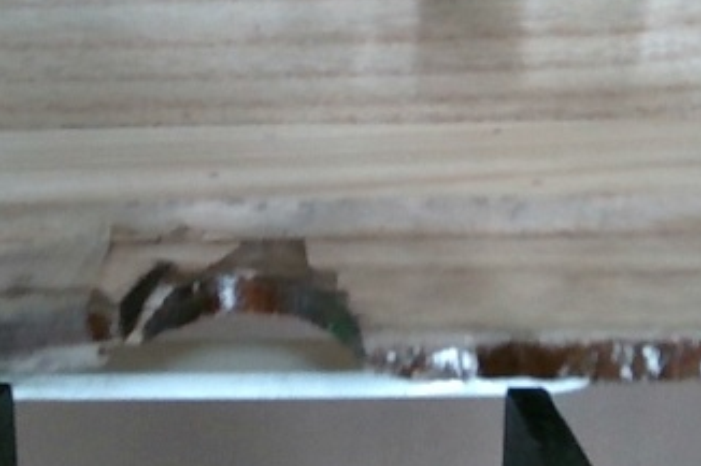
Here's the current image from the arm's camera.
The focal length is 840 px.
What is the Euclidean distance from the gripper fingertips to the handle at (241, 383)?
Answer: approximately 16 millimetres
